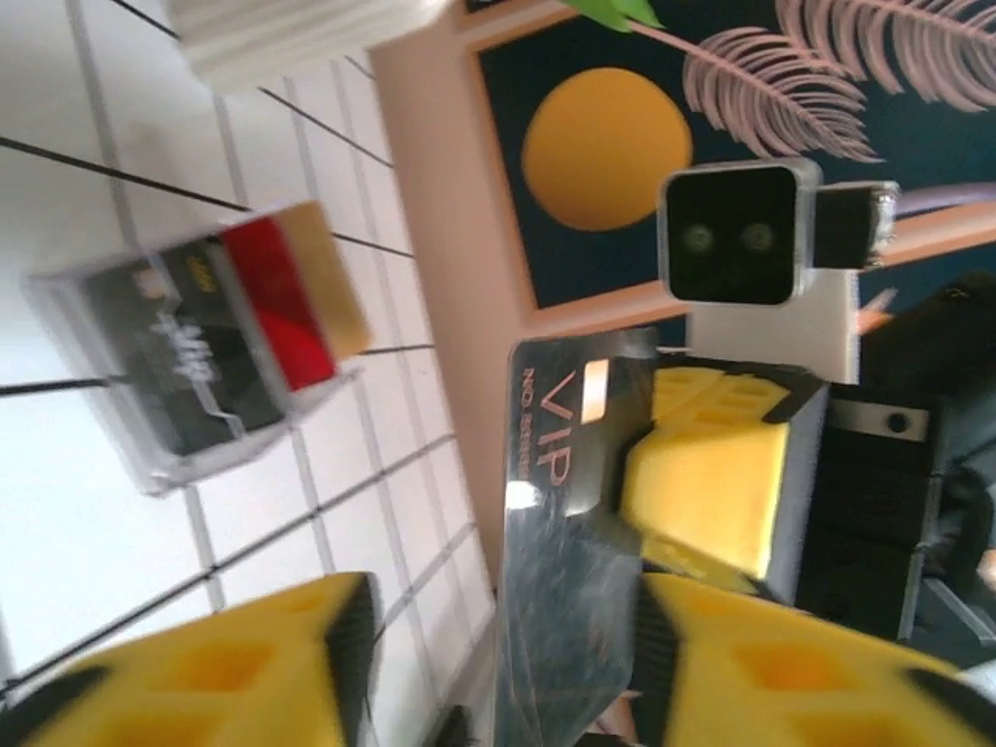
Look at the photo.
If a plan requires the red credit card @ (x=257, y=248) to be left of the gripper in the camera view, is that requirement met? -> yes
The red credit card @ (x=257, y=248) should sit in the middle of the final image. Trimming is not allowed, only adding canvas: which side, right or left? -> left
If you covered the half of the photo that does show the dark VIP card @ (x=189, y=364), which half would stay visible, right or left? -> right
